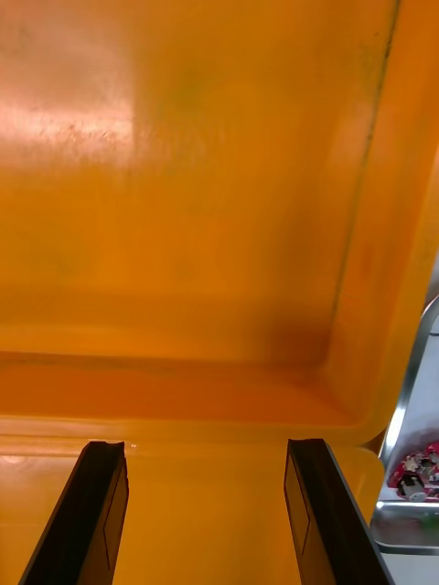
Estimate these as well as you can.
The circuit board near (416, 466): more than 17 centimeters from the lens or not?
Yes
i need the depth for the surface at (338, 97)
About 22.8 centimeters
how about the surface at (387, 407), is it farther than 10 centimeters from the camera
Yes
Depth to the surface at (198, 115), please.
About 22.6 centimeters
